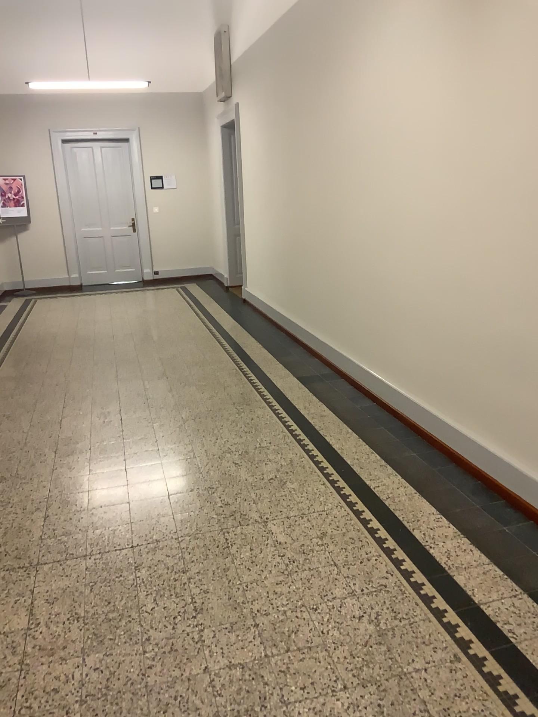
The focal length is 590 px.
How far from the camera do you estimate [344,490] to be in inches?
119

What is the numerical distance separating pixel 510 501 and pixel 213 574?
142cm

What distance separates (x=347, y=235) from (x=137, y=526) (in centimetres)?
271

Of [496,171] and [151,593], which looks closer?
[151,593]

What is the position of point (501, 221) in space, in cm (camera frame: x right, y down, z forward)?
(108, -60, 274)

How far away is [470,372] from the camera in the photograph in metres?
3.14

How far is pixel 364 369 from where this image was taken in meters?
4.44

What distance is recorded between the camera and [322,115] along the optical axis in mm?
4797

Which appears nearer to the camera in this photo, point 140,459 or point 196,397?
point 140,459

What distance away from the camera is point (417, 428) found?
3727 mm

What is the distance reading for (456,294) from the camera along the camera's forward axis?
318 centimetres

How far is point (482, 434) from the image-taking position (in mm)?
3096

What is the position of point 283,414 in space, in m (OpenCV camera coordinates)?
(0.10, 0.44, 4.07)

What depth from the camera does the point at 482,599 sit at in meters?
2.19

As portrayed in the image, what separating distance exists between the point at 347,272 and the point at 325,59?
1.65 metres

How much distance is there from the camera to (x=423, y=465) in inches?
128

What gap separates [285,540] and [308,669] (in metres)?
0.73

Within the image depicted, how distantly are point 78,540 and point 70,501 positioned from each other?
1.25 ft

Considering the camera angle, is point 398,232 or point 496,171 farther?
point 398,232

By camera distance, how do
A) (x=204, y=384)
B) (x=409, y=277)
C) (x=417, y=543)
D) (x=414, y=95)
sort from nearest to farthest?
(x=417, y=543)
(x=414, y=95)
(x=409, y=277)
(x=204, y=384)

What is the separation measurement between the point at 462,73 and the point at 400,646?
8.43 ft

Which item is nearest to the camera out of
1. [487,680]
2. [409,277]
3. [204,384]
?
[487,680]

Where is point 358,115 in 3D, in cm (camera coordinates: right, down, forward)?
(63, -162, 410)
